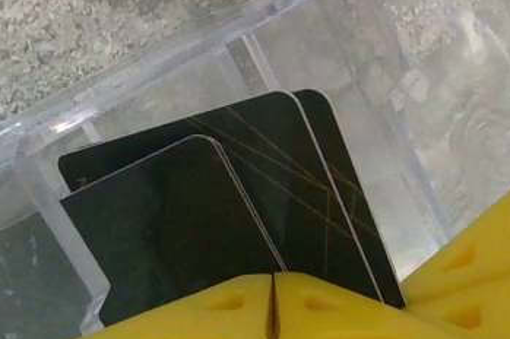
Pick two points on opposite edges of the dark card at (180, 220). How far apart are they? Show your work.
Real span ~ 2.6 cm
Opposite edges: (91, 250), (246, 199)
Span in the image = sqrt((246 - 91)**2 + (250 - 199)**2) = 163 px
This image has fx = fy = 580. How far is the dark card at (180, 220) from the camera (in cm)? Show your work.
Depth = focal length * real span / span in the image = 580 * 2.6 / 163 = 9.3 cm
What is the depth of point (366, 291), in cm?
8.6
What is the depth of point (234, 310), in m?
0.08
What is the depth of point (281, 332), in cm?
6.9
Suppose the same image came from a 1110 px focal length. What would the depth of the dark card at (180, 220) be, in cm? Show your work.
Depth = focal length * real span / span in the image = 1110 * 2.6 / 163 = 17.7 cm
